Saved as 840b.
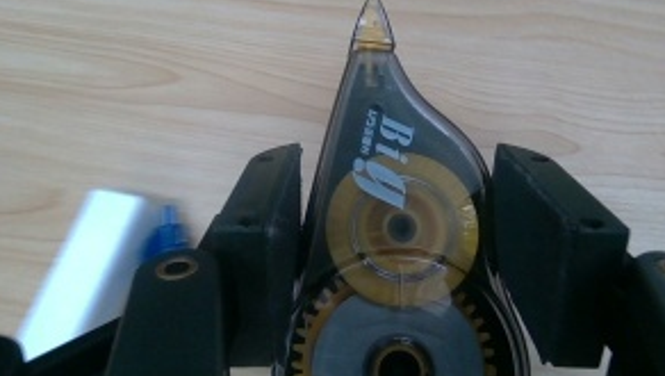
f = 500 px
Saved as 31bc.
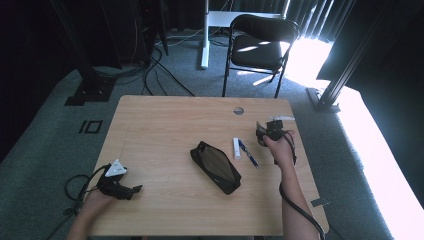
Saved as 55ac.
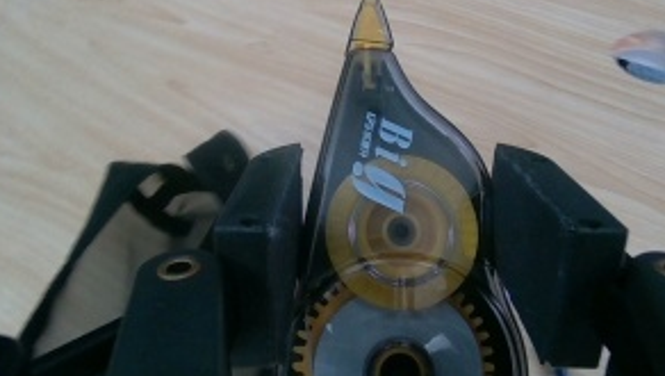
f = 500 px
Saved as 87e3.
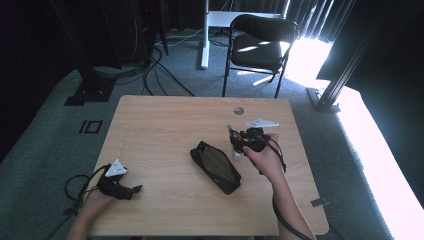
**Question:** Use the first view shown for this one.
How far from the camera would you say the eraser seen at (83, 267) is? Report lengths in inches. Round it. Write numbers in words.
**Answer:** six inches

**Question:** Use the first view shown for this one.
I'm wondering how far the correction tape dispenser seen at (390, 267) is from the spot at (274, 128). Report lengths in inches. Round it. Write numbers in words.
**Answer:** five inches

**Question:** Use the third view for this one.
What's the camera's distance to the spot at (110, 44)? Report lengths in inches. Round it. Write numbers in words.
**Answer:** fifteen inches

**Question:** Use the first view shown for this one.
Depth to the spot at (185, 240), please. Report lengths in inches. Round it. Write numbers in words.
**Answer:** seven inches

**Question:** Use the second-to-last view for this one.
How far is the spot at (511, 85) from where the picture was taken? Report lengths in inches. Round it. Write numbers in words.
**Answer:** twelve inches

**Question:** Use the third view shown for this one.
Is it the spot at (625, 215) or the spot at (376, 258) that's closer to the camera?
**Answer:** the spot at (376, 258)

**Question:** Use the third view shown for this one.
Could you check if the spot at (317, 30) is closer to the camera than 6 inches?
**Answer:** no

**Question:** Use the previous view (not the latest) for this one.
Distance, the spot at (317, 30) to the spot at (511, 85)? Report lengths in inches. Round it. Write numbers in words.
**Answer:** six inches

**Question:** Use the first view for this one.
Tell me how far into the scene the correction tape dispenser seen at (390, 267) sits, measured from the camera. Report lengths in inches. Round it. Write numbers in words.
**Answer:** three inches

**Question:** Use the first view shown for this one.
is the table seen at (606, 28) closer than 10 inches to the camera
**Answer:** yes

